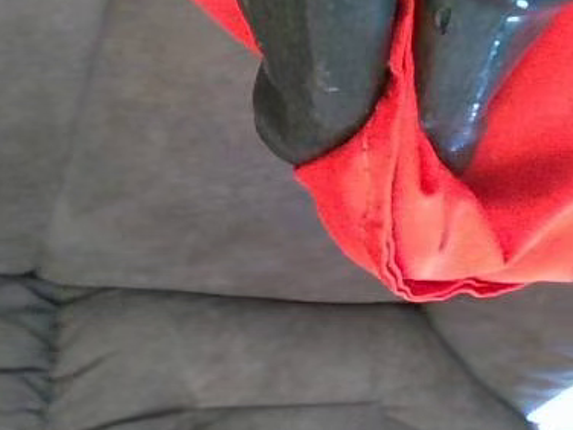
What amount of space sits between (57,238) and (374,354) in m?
0.394

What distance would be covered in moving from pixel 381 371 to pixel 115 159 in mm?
429

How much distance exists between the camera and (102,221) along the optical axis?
59.4 cm

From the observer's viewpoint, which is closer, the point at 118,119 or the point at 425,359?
the point at 118,119

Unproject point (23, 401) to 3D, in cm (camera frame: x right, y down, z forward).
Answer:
(-25.4, 18.3, 63.2)

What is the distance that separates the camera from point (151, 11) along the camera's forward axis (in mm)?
428

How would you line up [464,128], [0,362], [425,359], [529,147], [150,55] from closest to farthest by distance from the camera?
[464,128] → [529,147] → [150,55] → [0,362] → [425,359]

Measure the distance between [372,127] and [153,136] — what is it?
45.7cm

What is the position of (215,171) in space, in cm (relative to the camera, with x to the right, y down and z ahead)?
(-6.0, -3.8, 53.9)

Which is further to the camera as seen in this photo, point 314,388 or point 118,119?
point 314,388

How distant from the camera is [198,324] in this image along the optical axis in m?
0.694

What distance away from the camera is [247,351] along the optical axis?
27.64 inches

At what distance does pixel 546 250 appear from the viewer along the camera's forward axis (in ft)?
0.312

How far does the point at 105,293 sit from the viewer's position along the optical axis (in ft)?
2.265

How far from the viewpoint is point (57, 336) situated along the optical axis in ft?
2.200

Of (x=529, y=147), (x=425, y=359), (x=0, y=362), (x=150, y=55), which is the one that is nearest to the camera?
(x=529, y=147)

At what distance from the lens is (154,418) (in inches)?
26.06

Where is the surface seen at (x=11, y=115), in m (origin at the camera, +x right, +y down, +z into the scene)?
(-0.201, -0.074, 0.474)

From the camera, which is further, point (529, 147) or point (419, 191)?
point (529, 147)

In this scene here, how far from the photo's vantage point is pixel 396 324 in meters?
0.796

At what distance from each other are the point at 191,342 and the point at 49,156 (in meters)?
0.267

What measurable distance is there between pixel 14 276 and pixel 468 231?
2.152 feet
